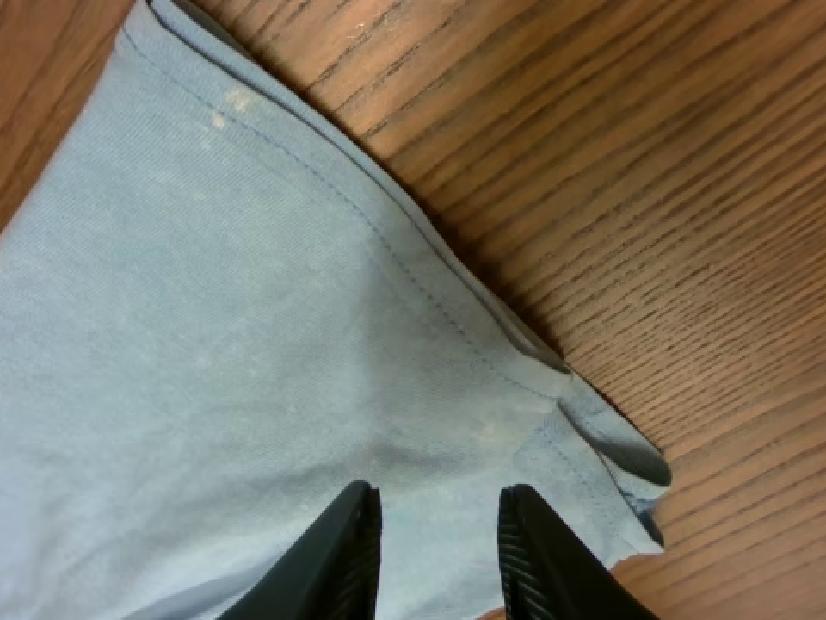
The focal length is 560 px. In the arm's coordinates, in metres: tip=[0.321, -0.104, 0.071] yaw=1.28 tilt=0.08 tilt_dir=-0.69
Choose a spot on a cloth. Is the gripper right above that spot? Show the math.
Cloth: at (226, 345)
Going straight down, the gripper lands at: (446, 300)
Offset right in the image: about -0.069 m
Offset up in the image: about -0.018 m
Image right, in the arm's axes = (cos(yaw), sin(yaw)) = (cos(1.28), sin(1.28)) = (0.287, 0.958)
Image up, in the arm's axes = (-sin(yaw), cos(yaw)) = (-0.958, 0.287)
Move = offset right * image right + offset up * image up = -0.069 * (0.287, 0.958) + (-0.018) * (-0.958, 0.287) = (-0.003, -0.071) m
Goal = tip + move = (0.321, -0.104) + (-0.003, -0.071) = (0.318, -0.175) m
Length of the move = sqrt((-0.003)^2 + (-0.071)^2) = 0.071 m
Lined up (within 0.02 m)? 0.071 >= 0.02, so no
